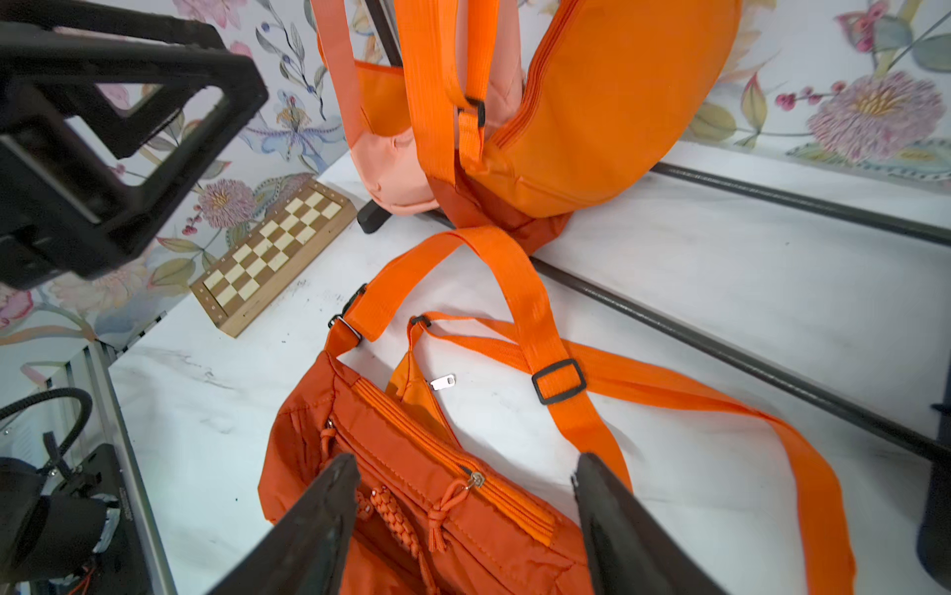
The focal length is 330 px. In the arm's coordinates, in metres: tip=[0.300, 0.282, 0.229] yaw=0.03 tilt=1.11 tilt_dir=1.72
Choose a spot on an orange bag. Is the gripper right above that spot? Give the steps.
Orange bag: at (453, 531)
Spot straight below the gripper: (528, 519)
Offset right in the image ≈ -0.058 m
Offset up in the image ≈ -0.006 m
Image right, in the arm's axes = (cos(yaw), sin(yaw)) = (cos(0.03), sin(0.03)) = (1.000, 0.030)
Image up, in the arm's axes = (-sin(yaw), cos(yaw)) = (-0.030, 1.000)
Move = offset right × image right + offset up × image up = -0.058 × (1.000, 0.030) + (-0.006) × (-0.030, 1.000) = (-0.058, -0.008) m
Target = tip + move = (0.300, 0.282) + (-0.058, -0.008) = (0.242, 0.274) m
Length of the move = √((-0.058)² + (-0.008)²) = 0.059 m
Lined up (within 0.02 m)? 0.059 ≥ 0.02, so no
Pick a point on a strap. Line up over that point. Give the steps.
Strap: at (622, 379)
Spot straight below the gripper: (528, 519)
Offset right in the image ≈ 0.091 m
Offset up in the image ≈ 0.097 m
Image right, in the arm's axes = (cos(yaw), sin(yaw)) = (cos(0.03), sin(0.03)) = (1.000, 0.030)
Image up, in the arm's axes = (-sin(yaw), cos(yaw)) = (-0.030, 1.000)
Move = offset right × image right + offset up × image up = 0.091 × (1.000, 0.030) + 0.097 × (-0.030, 1.000) = (0.088, 0.100) m
Target = tip + move = (0.300, 0.282) + (0.088, 0.100) = (0.388, 0.382) m
Length of the move = √(0.088² + 0.100²) = 0.133 m
Lined up to begin with (within 0.02 m)? 0.133 ≥ 0.02, so no
